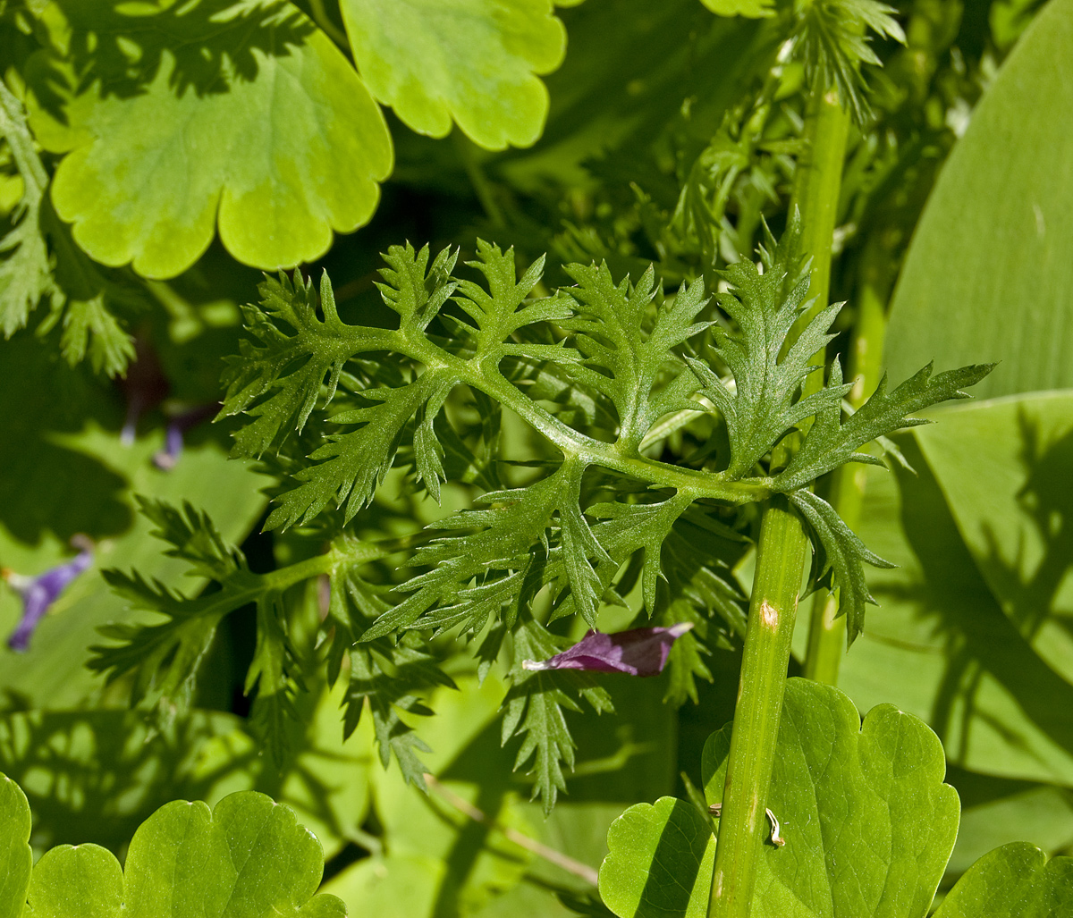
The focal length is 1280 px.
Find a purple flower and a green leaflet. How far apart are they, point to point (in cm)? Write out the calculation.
Purple flower: at (618, 652), depth ≈ 19.0 cm
Green leaflet: at (544, 711), depth ≈ 18.6 cm
Offset in the image plane ≈ 1.4 cm
Depth offset = 19.0 − 18.6 = 0.4 cm
Distance = √(offset in the image plane² + depth offset²) = √(1.4² + 0.4²) = 1.5 cm
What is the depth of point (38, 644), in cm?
26.8
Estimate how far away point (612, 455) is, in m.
0.172
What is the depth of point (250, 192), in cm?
21.8
